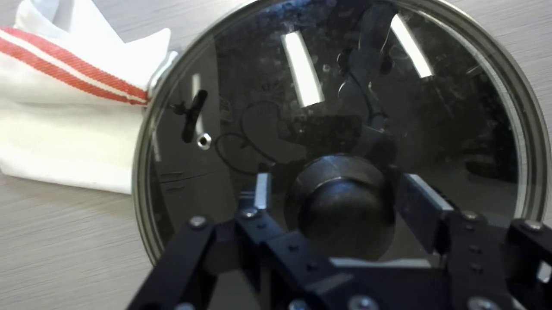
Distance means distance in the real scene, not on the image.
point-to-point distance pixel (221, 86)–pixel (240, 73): 0.5 in
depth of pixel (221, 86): 7.2 in
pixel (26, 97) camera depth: 9.7 in
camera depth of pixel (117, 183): 11.3 in
